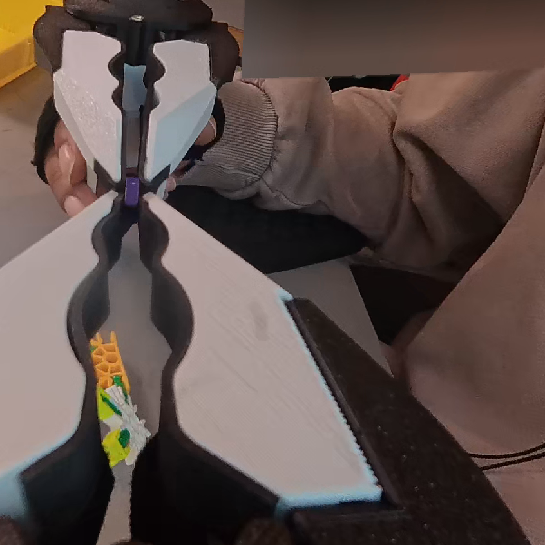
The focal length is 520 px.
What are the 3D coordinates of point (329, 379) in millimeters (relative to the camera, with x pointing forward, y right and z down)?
(86, 7, 16)

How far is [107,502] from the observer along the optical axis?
0.210 metres

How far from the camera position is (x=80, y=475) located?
6.8 cm

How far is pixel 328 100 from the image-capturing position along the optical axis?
0.399m

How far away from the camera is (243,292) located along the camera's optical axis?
0.101 meters

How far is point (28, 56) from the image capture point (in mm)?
425

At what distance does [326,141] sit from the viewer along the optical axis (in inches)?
15.66

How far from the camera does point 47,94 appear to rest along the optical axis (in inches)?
18.10

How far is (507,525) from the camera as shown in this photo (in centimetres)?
7.2

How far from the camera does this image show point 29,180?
0.350 m

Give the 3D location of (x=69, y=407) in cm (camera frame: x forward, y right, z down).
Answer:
(7.1, -2.9, 1.9)
